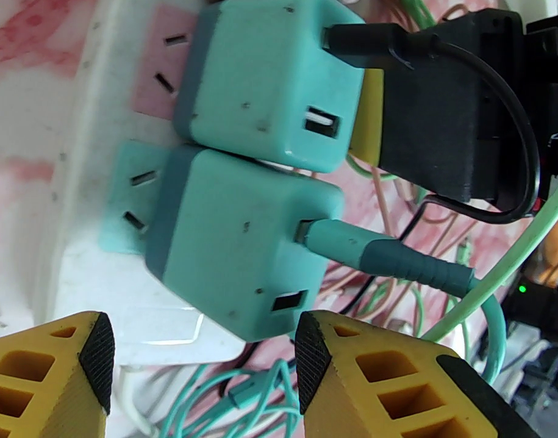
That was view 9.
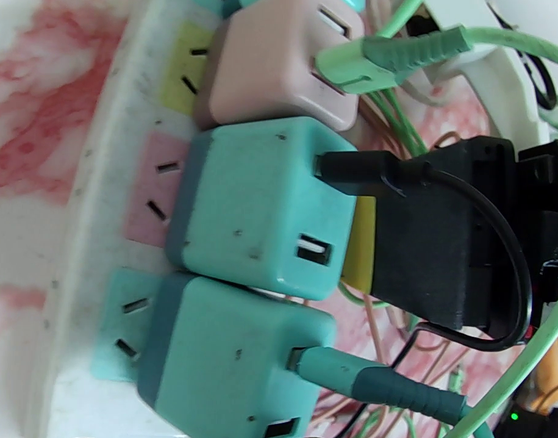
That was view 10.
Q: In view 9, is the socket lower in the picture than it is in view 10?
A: No.
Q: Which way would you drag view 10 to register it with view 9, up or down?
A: Up.
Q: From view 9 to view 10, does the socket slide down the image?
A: Yes.
